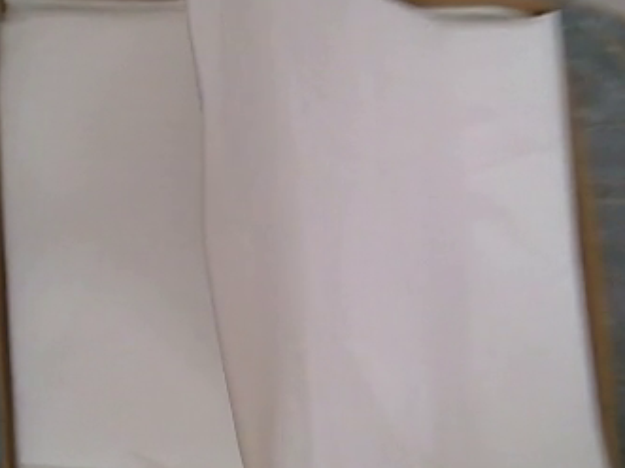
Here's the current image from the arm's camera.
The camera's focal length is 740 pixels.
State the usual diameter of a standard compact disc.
12 centimetres
Tell me how far into the scene the spot located at 406,234 sits, measured from the camera.
approx. 25.8 cm
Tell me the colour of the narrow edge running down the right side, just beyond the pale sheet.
The narrow edge is brown.
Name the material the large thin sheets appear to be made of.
Paper
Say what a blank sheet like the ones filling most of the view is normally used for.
Writing, printing or wrapping
How much is the distance from the spot located at 406,234 to the surface at 388,21?
approx. 7.8 cm
